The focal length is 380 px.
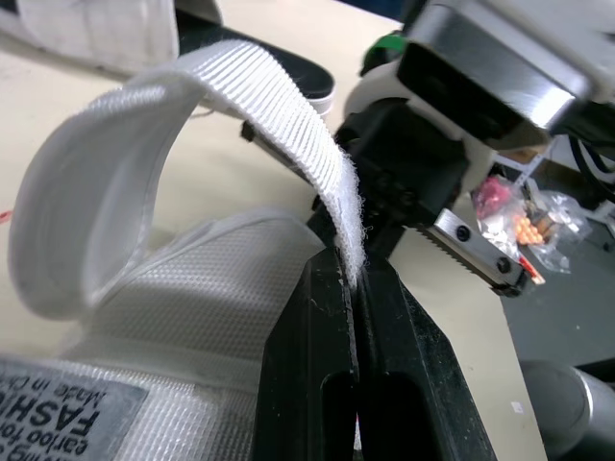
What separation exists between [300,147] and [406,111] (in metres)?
0.075

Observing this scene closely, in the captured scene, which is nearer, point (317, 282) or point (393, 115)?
point (317, 282)

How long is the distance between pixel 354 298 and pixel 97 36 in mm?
272

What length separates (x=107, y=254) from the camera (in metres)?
0.099

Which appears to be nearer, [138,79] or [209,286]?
[138,79]

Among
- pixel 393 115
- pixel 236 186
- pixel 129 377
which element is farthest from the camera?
pixel 236 186

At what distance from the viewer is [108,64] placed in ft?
0.859

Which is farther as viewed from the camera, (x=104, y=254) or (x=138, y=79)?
(x=104, y=254)

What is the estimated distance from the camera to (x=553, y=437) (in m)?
0.295

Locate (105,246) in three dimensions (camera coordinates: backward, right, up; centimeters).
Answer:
(-9.6, -5.2, -0.4)

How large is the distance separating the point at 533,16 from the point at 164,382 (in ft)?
0.386

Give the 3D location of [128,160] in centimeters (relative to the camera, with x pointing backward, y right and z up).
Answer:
(-8.3, -4.0, 1.5)

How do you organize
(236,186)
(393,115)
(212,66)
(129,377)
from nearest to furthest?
1. (212,66)
2. (129,377)
3. (393,115)
4. (236,186)

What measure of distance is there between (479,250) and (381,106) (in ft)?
0.203

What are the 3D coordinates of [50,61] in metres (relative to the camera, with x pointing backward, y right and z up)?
(-0.261, -0.180, 0.118)

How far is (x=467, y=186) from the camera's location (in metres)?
0.141

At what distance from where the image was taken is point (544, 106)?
8.1 centimetres

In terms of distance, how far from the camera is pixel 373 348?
0.061 m

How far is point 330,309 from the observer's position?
66 millimetres

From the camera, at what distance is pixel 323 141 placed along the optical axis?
80 millimetres

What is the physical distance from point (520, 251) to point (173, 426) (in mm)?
1618

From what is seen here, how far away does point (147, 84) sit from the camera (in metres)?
0.067
